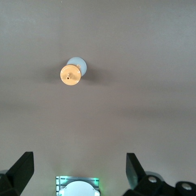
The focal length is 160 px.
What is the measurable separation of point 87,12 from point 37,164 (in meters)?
0.635

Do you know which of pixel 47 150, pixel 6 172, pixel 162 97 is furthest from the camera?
pixel 47 150

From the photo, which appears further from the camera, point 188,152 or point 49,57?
point 188,152

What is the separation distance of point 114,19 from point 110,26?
24 millimetres

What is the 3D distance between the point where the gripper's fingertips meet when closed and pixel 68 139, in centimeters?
50.4

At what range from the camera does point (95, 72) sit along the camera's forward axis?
561 mm

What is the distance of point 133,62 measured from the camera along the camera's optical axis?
55.4 centimetres

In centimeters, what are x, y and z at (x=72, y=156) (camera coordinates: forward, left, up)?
(66.9, 10.8, -24.9)

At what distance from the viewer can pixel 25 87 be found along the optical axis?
1.870 feet

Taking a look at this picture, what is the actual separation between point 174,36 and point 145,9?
0.129m

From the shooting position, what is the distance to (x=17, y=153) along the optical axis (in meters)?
0.657

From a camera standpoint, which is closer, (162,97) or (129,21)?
(129,21)

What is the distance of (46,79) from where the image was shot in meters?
0.563

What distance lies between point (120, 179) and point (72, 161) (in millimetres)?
234

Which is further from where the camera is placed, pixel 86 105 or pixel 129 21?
pixel 86 105

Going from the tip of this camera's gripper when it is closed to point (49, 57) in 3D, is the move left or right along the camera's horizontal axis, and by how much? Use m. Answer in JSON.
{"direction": "left", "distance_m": 0.151}

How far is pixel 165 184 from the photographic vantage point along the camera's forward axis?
4.25 inches

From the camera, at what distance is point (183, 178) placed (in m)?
0.724

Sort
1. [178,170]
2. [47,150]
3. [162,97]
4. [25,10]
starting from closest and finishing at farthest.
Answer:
[25,10] → [162,97] → [47,150] → [178,170]

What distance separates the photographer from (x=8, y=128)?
0.619m

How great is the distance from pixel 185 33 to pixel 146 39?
12.7 cm

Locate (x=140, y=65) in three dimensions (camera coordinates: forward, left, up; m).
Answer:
(0.558, -0.147, 0.113)

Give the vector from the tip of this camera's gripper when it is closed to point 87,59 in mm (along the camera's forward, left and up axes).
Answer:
(383, 19, 194)

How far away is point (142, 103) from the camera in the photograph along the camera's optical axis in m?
0.603

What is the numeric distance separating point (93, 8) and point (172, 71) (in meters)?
0.343

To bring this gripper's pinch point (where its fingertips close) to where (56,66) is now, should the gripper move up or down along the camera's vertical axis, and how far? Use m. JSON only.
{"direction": "up", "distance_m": 0.172}

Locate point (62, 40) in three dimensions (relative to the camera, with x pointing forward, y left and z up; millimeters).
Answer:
(523, 120, 193)
